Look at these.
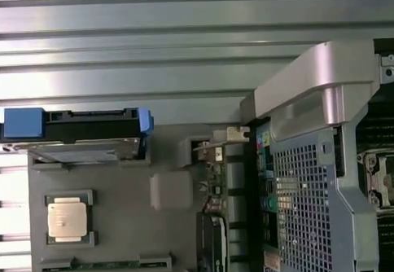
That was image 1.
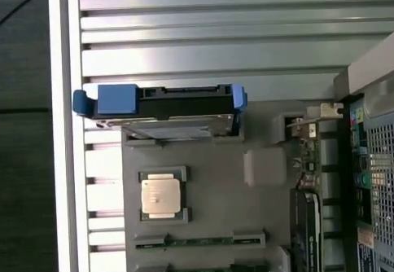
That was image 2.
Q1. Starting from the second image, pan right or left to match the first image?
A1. right

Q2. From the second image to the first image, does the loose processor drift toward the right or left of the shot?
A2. left

